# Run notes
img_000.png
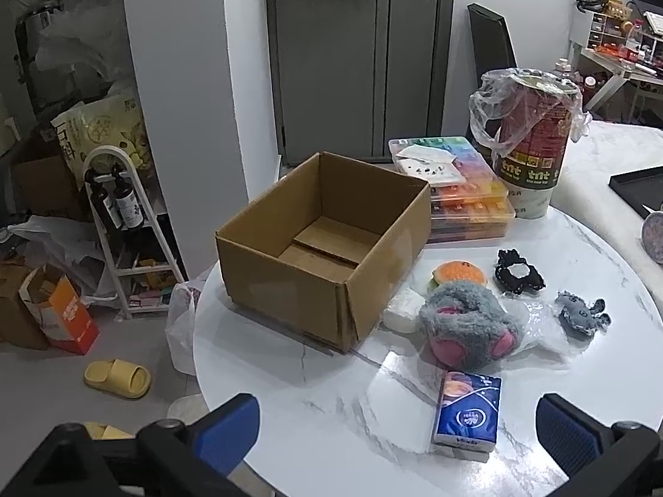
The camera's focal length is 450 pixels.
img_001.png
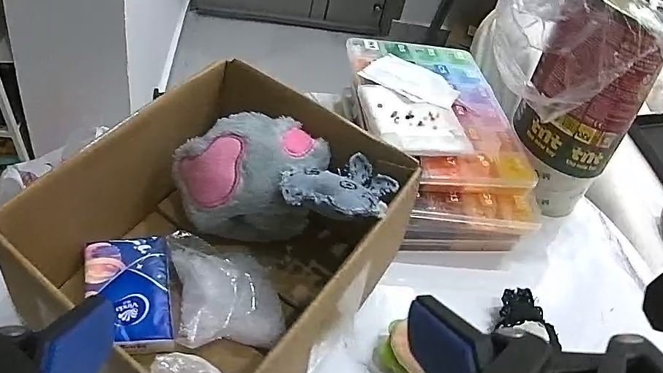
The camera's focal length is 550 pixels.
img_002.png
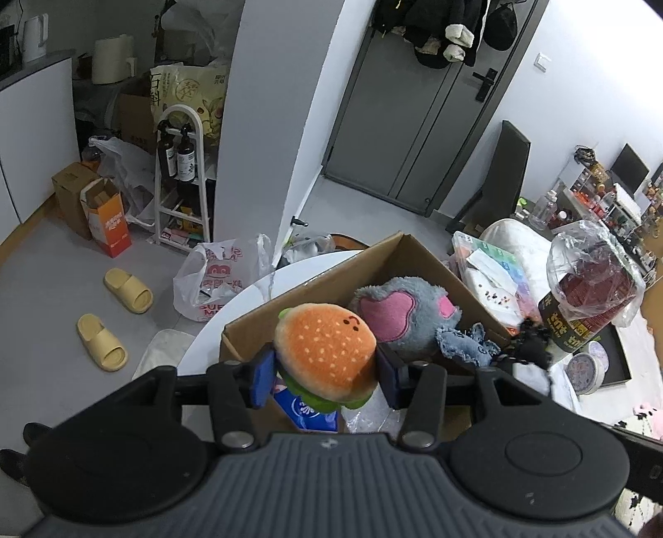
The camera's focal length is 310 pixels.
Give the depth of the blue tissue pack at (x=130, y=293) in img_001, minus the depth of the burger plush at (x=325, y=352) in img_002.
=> 177 millimeters
